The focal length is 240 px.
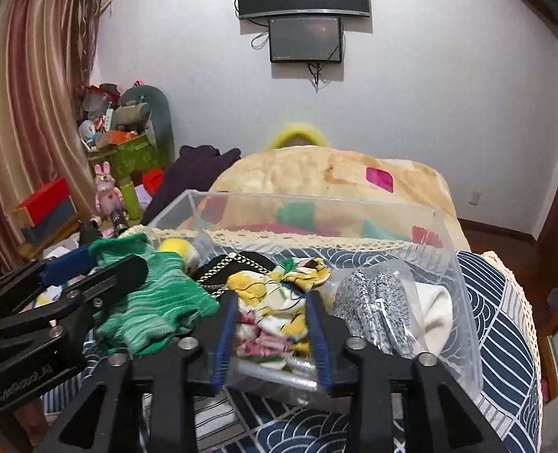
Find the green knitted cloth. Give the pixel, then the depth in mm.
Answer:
(151, 305), 109 mm

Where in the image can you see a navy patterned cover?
[503, 332]

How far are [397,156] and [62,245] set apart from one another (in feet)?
5.792

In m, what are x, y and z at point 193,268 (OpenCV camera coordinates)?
(-0.075, 0.036, 0.200)

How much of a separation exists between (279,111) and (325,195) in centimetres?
102.0

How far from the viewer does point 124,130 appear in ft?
4.520

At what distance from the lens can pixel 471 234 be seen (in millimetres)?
1383

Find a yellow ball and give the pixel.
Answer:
(179, 248)

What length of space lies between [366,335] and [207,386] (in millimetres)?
71

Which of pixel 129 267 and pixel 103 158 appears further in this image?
pixel 103 158

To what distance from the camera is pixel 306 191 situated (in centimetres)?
59.1

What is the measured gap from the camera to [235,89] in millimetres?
1326

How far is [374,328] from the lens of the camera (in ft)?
0.319

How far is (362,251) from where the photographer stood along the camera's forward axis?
0.815 feet

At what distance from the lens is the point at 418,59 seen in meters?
0.960

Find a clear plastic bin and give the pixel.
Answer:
[315,200]

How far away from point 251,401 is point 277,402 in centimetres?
1.9

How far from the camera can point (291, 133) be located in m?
1.400

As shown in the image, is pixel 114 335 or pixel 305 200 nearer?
pixel 114 335

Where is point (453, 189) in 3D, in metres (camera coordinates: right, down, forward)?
(1.191, -0.271, 1.320)

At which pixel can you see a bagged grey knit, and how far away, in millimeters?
(370,301), 110 millimeters

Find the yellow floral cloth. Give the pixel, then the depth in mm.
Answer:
(276, 305), 127 mm

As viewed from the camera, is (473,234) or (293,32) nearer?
(293,32)
